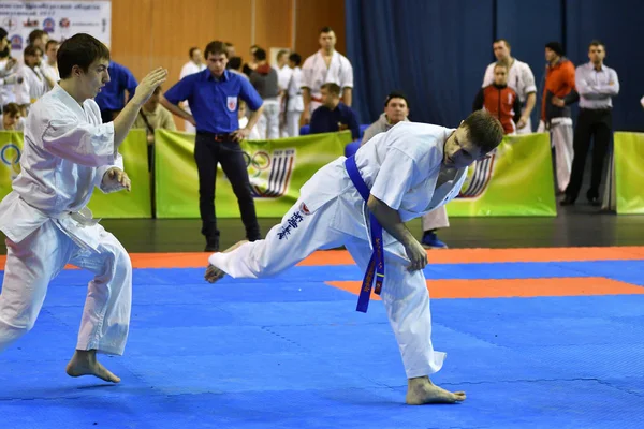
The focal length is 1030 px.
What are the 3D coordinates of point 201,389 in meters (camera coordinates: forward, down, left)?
(4.53, 0.77, 0.53)

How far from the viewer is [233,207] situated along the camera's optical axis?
1183cm

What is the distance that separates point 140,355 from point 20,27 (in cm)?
1362

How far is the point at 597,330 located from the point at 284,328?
1.81 meters

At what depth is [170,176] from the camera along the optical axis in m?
11.7

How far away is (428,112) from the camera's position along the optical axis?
63.5ft

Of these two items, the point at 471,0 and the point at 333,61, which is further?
the point at 471,0

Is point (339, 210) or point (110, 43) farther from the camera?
point (110, 43)

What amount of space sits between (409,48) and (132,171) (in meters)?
8.75

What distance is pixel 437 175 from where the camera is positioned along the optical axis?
4172mm

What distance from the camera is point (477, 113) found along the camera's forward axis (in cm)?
402

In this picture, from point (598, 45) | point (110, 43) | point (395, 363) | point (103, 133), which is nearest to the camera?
point (103, 133)

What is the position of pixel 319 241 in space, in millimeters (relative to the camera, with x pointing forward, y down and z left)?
(4422, 118, 12)

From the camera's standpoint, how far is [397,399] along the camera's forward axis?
4.41 metres

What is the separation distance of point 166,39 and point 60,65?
50.4 feet

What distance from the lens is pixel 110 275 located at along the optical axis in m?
4.44

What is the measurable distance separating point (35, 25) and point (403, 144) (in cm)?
1471

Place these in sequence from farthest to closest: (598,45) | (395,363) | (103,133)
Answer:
(598,45) → (395,363) → (103,133)

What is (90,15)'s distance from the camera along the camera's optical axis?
17.9 metres

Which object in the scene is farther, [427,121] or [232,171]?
[427,121]

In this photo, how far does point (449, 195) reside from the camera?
14.2 ft

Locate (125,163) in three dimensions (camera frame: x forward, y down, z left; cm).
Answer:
(1168, -58, 224)

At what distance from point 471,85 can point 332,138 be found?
27.5ft
